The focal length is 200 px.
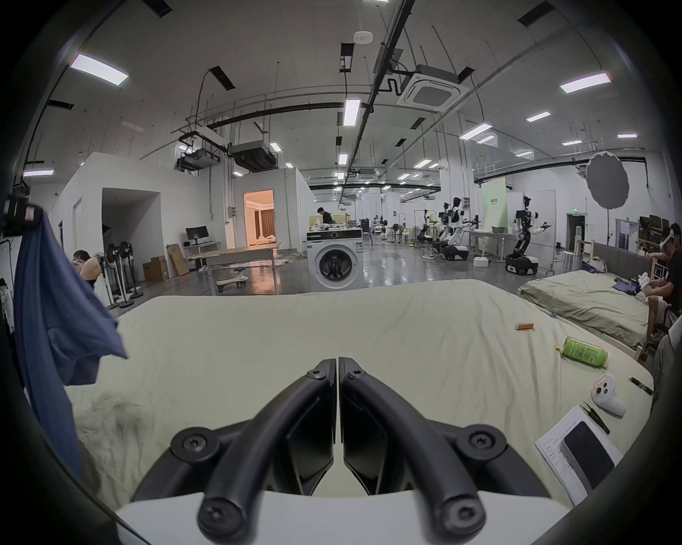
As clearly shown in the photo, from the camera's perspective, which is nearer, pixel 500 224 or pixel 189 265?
pixel 500 224

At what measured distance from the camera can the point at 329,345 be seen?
1.715 ft

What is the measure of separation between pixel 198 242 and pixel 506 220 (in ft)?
27.402

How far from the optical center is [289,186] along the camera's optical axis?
6.326 m

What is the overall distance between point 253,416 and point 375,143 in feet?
31.402

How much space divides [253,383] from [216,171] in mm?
7269

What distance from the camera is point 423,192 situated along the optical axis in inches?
292.03

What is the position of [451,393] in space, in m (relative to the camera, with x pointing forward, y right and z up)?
(0.310, 0.216, -0.235)

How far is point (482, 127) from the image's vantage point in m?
3.199

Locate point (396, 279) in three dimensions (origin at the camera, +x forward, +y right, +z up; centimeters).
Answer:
(321.6, 91.1, -10.7)

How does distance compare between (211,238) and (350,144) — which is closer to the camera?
(211,238)

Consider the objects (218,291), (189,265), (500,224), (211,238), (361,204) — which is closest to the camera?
(218,291)

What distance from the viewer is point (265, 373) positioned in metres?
0.410

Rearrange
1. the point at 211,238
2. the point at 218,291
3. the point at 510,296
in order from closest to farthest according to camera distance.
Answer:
the point at 510,296 → the point at 218,291 → the point at 211,238

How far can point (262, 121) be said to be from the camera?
5.686 meters

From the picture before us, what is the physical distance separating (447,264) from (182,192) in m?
7.408

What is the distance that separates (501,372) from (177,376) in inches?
30.41

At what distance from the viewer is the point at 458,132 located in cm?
529.9

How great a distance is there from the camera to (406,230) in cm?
744.6

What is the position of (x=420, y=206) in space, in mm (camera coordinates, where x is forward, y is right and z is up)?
(7503, 3211, 2716)

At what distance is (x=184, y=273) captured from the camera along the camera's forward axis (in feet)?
14.304

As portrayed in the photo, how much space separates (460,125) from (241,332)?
8.651 metres

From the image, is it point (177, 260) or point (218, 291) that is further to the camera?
point (177, 260)
